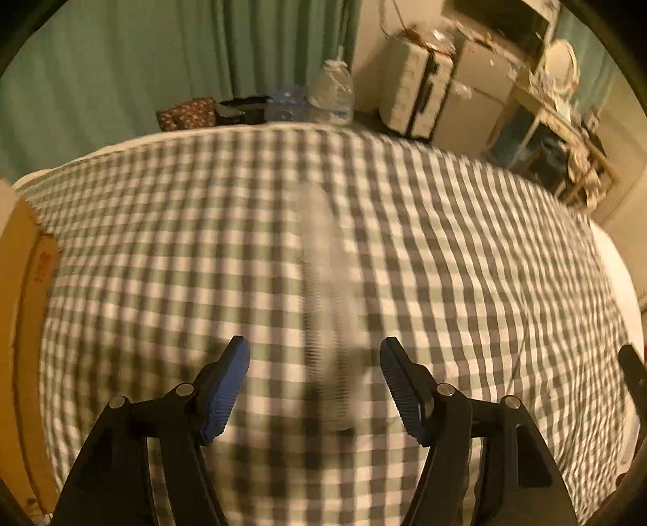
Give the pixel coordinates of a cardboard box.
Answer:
(24,324)

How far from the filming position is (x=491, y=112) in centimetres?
97.0

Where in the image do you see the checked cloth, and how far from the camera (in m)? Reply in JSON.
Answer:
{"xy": [465, 263], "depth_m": 0.169}

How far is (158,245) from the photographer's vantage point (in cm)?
15.9

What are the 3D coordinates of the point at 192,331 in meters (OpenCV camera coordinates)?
(-0.075, 0.034, 0.137)

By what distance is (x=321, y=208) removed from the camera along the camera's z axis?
0.581 ft

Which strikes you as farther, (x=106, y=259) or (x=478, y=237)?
(x=478, y=237)

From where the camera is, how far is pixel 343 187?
0.186m

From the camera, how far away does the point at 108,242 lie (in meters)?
0.158

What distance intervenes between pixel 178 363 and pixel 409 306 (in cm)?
14.9

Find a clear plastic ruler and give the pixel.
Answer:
(324, 308)

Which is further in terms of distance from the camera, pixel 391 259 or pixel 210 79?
pixel 210 79

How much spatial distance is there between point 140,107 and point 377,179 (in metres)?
1.171

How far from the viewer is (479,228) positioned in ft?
0.607

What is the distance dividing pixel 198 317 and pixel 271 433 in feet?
0.266

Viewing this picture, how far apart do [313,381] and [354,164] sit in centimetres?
16.9

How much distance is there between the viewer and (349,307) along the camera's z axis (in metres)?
0.149

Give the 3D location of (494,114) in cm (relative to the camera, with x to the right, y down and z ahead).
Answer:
(110.7, -99.9, 97.6)

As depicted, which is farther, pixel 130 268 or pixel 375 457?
pixel 130 268

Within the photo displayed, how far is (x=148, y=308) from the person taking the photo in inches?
5.51
